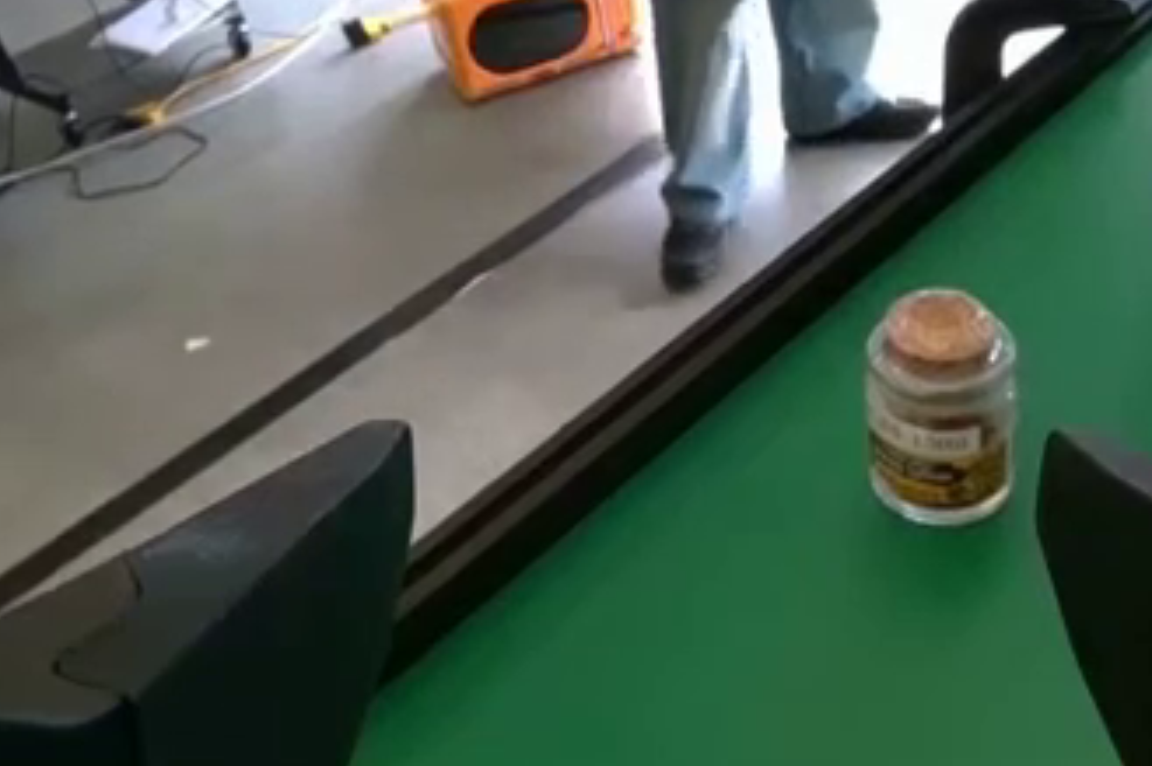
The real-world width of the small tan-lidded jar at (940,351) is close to 4 cm.
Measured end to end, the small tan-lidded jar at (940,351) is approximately 7 cm.
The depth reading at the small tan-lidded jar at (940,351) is 30 cm.
